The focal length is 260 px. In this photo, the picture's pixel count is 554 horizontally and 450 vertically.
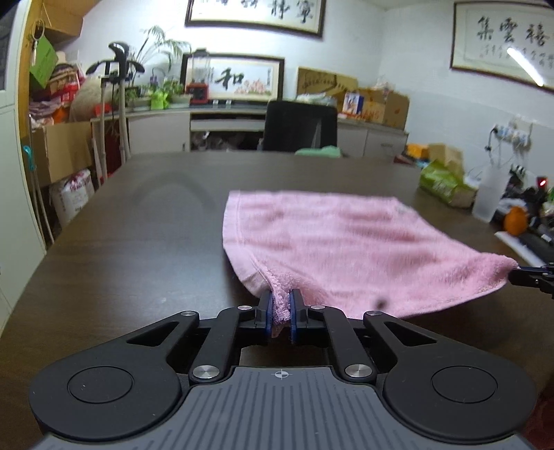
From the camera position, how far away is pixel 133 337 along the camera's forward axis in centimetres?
7.2

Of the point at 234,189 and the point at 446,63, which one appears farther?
the point at 446,63

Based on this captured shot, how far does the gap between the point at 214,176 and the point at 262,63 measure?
1.872 m

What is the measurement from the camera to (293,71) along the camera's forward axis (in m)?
1.936

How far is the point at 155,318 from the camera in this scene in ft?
0.644

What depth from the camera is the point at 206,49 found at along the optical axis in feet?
4.958

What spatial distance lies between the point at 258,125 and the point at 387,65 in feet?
4.851

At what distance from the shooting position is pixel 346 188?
0.535 metres

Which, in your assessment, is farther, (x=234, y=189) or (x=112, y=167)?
(x=112, y=167)

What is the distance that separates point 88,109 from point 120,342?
1999 millimetres

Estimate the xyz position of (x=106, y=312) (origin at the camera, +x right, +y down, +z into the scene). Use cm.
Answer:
(-16.1, 7.1, 18.9)

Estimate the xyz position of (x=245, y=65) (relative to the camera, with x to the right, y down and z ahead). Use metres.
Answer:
(-0.312, -1.406, 1.807)

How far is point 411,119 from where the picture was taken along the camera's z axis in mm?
1810

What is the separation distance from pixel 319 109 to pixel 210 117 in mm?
704

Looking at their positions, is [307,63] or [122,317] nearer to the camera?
[122,317]

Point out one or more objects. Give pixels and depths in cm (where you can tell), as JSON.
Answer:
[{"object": "pink towel", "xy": [346, 249]}, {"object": "dark table", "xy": [139, 242], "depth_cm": 28.6}]

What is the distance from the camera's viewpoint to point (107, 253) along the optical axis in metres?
0.258

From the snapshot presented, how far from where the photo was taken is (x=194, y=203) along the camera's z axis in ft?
1.284
